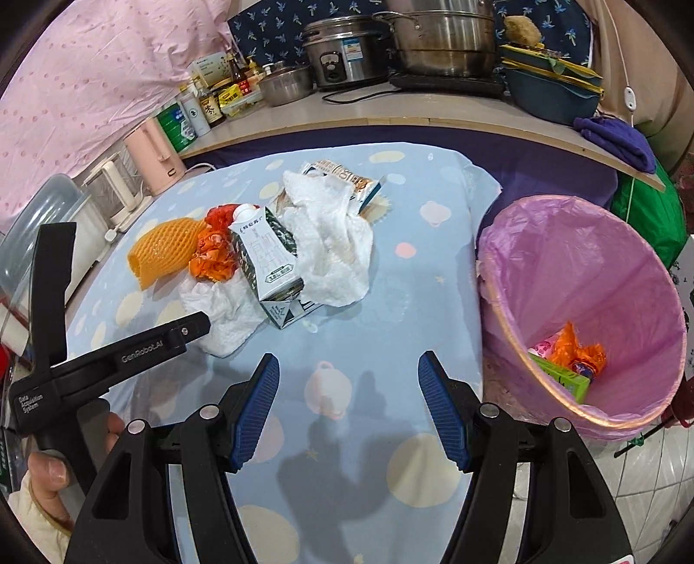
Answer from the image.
What's the camera depth reading for the point at (x=224, y=279)?
=> about 26.4 centimetres
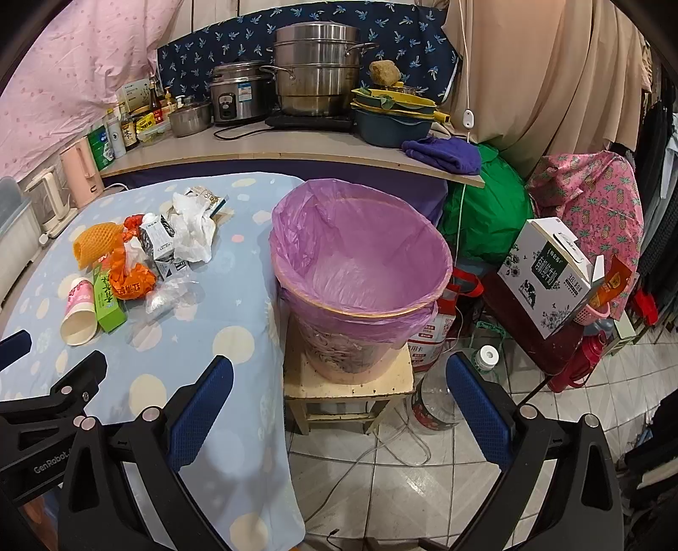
What's the camera depth reading for the point at (x=179, y=344)?
=> about 25.4 centimetres
